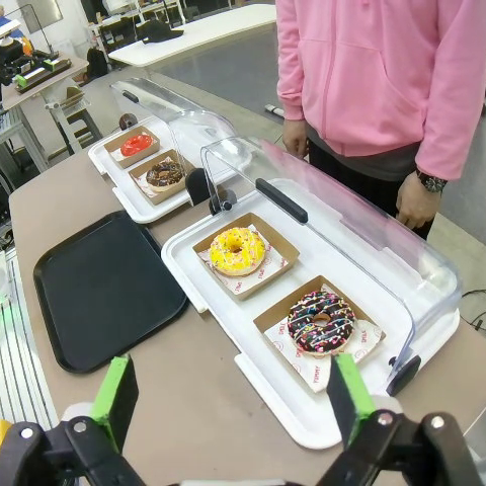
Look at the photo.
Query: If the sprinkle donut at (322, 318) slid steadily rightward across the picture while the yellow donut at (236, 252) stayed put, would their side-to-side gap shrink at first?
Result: no
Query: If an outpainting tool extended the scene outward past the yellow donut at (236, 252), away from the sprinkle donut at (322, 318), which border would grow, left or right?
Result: left
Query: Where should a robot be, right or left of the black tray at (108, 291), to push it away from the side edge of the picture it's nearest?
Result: left
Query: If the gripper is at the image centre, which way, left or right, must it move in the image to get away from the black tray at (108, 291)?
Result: right
